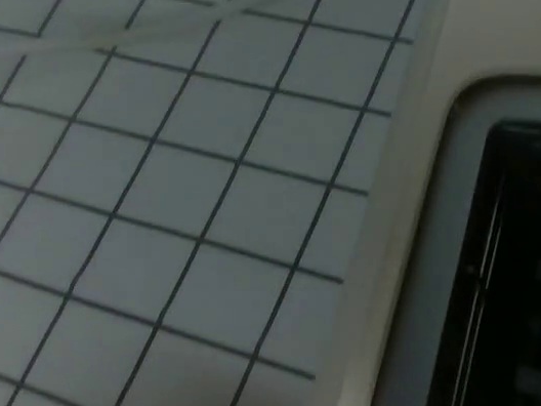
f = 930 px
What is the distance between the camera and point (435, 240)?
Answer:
0.201 meters
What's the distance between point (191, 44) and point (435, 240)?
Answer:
0.304 meters
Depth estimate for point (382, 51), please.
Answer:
0.434 meters
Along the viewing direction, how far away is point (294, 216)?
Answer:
0.409 meters
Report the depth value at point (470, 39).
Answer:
0.220 meters
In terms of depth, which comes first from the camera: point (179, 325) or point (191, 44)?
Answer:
point (179, 325)
